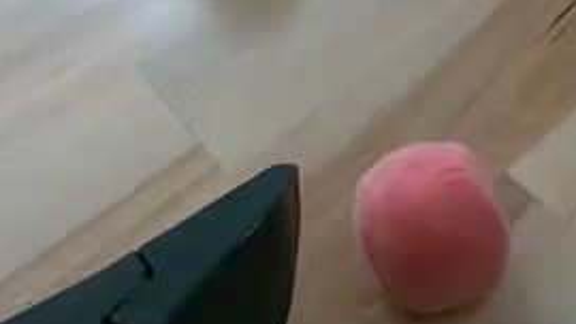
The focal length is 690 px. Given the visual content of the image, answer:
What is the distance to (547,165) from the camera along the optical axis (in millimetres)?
155

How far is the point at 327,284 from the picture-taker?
151 mm

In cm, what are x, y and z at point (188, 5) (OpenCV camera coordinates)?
(-2.7, -4.5, 20.0)

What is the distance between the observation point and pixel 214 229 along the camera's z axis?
3.34 inches

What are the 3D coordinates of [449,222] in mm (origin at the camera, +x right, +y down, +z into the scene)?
(29, 11, 123)

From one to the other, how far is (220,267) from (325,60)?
0.114 meters

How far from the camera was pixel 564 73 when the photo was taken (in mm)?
166

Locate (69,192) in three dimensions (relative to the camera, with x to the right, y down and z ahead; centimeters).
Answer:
(-5.0, 0.6, 17.5)

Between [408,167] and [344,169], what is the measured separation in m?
0.037

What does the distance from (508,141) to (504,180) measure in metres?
0.011

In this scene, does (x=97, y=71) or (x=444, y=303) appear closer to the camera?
(x=444, y=303)

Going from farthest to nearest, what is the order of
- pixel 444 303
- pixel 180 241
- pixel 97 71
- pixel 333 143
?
pixel 97 71 → pixel 333 143 → pixel 444 303 → pixel 180 241

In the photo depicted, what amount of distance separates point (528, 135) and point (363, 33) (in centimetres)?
5.3

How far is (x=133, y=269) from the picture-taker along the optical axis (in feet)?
0.247

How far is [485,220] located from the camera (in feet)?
0.407

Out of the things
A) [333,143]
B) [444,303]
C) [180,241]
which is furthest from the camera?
[333,143]

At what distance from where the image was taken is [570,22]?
0.173 m

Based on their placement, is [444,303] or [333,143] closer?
[444,303]

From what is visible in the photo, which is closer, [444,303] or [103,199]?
[444,303]

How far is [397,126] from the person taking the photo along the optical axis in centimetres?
16.7

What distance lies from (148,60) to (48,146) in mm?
32

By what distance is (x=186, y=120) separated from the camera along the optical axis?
179 mm

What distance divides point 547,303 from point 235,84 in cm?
9.3
